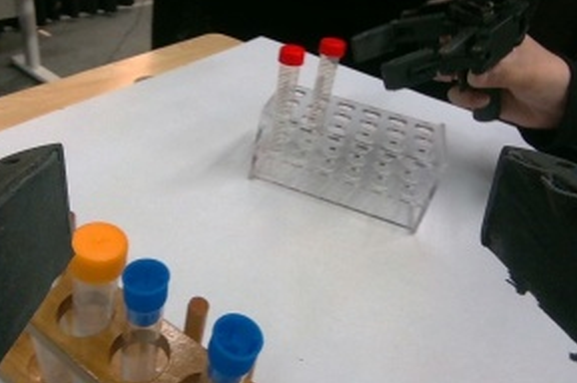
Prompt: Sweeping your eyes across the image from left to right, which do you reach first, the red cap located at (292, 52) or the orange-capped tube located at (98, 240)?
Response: The orange-capped tube.

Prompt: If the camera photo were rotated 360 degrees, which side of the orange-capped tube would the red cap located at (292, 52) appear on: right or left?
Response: Right.

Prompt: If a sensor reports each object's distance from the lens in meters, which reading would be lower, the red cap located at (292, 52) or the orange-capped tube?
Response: The orange-capped tube.

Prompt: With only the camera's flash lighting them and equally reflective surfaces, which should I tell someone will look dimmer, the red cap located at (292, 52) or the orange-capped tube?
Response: The red cap.

